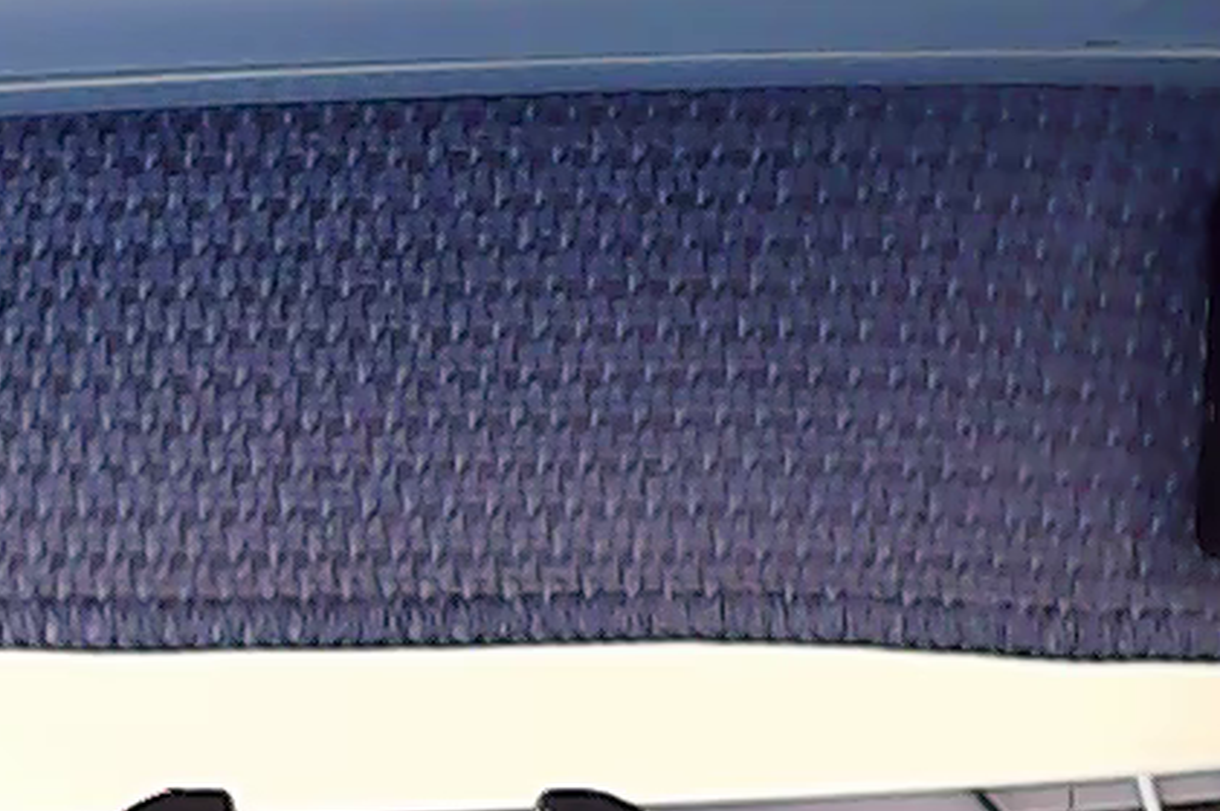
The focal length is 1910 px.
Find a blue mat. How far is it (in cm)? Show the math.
Location: (302, 349)
Opposite edges: (301, 105), (301, 647)
Span in pixels = 647 - 105 = 542 px
Actual span: about 8.4 cm
Depth = focal length * actual span / span in pixels = 1910 * 8.4 / 542 = 29.6 cm
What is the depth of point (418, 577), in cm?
29.4
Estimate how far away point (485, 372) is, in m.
0.290
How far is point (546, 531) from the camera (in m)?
0.292
